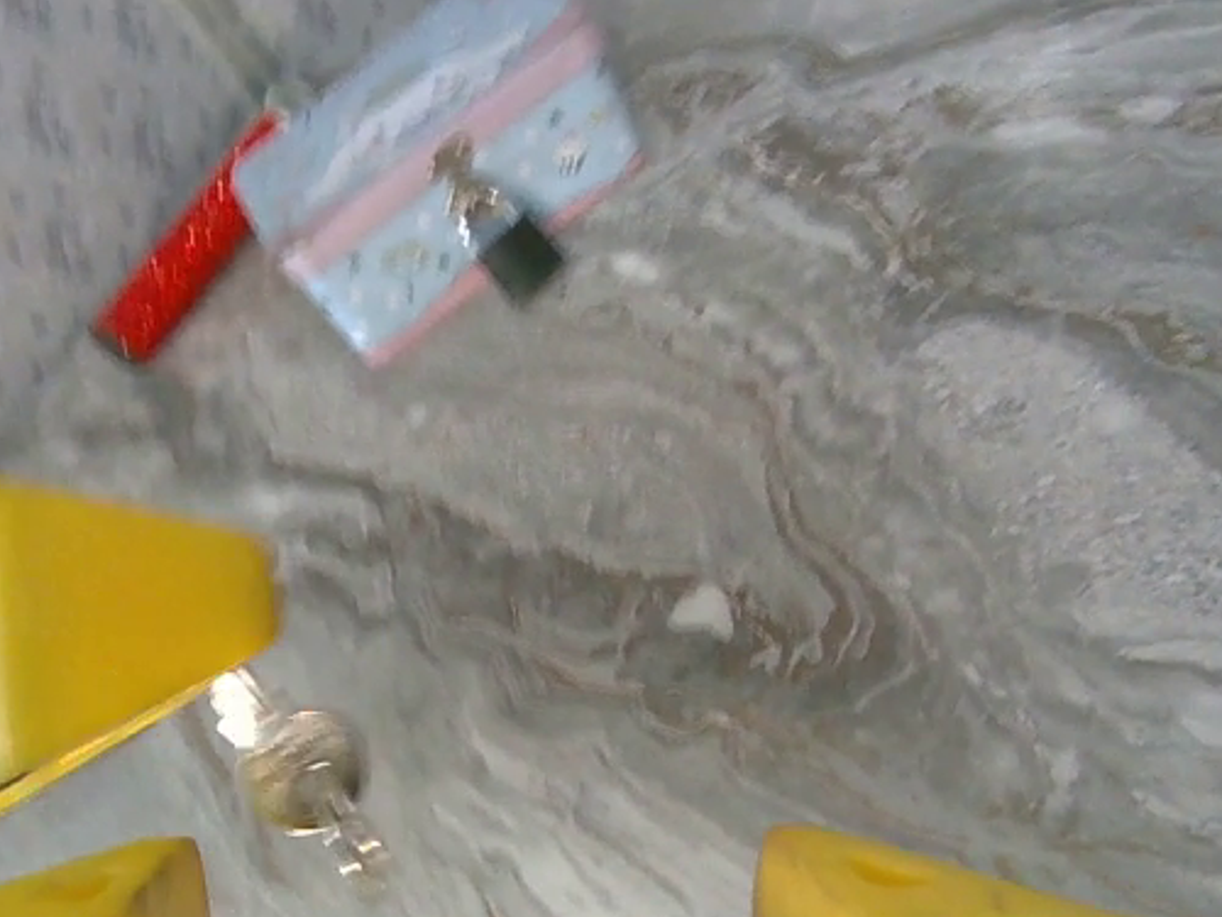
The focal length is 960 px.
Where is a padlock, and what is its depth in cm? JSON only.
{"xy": [504, 235], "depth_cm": 43.0}
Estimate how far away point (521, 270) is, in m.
0.430
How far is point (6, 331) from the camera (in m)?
0.683
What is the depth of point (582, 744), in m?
0.292
